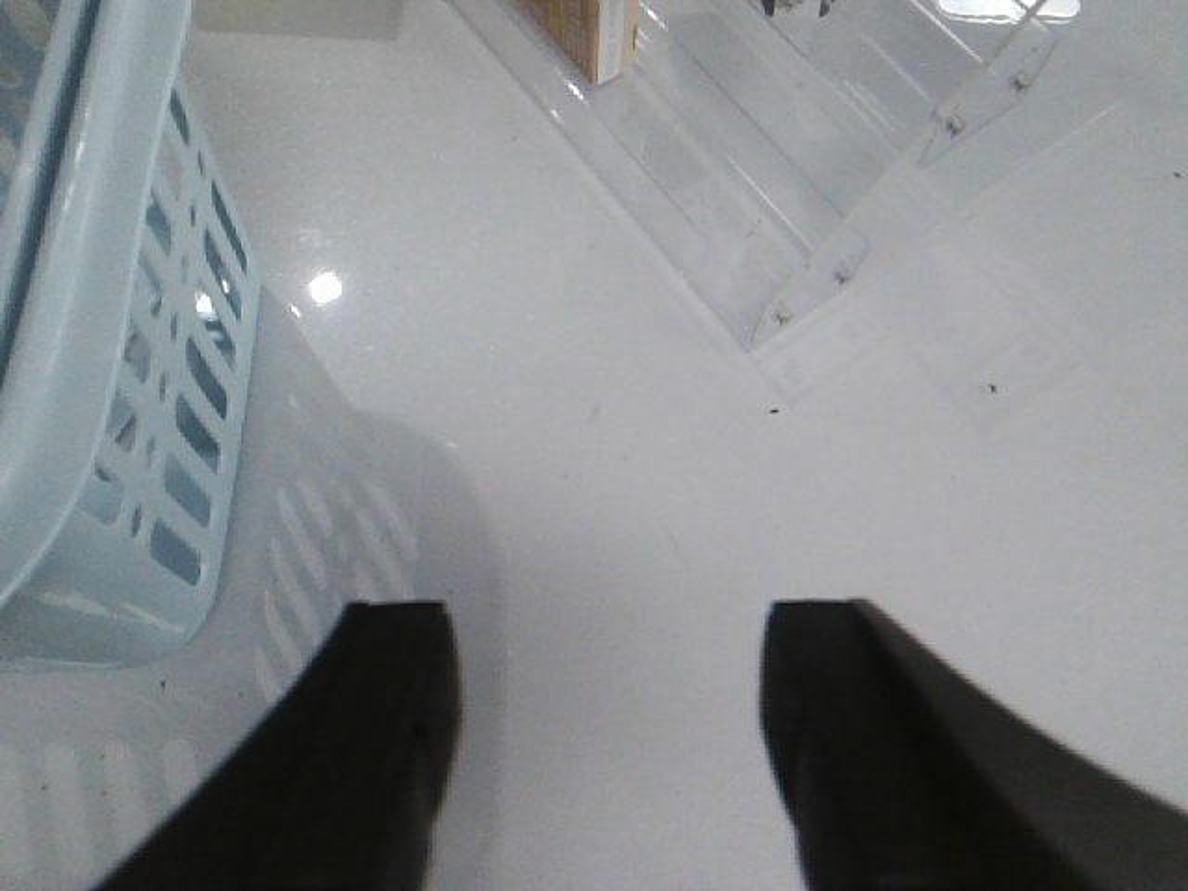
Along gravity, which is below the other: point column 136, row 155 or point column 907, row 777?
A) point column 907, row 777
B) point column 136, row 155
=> B)
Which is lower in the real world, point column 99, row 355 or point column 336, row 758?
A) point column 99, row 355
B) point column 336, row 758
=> A)
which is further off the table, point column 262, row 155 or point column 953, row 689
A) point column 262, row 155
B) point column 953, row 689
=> B)
